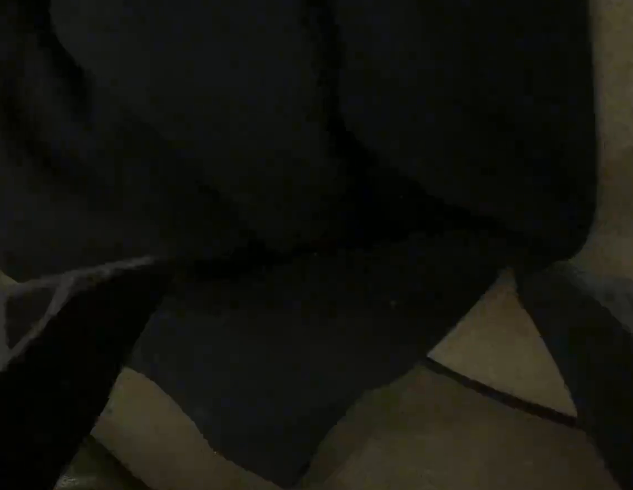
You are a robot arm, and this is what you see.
Q: I'm wondering how far the surface at (396, 470) is from the surface at (100, 2). [cm] Answer in a sentence.
A: The distance is about 17.6 cm.
Q: Estimate depth: the surface at (454, 115). [cm] Answer in a sentence.
A: I'd estimate 9.9 cm.
Q: Say the depth of the surface at (344, 283). [cm] Tell me briefly.
A: Estimated at 14.0 cm.
Q: Could you estimate how far the surface at (78, 41) is from the camera (cm)? Tell me briefly.
A: About 10.4 cm from the camera.
Q: What distance is the surface at (167, 469) from the camera at (cm)? Tell me briefly.
A: Estimated at 23.9 cm.
Q: Estimate depth: the surface at (100, 2). [cm] Tell me briefly.
A: Approximately 9.3 cm.
Q: Which has the lower depth value, the surface at (579, 157) or the surface at (396, 470)? Answer in a sentence.
A: The surface at (579, 157) is closest.
Q: Length of the straight line joining the surface at (78, 41) and the surface at (454, 115) (cm)? Tell me briefly.
A: Best guess: 7.7 cm.
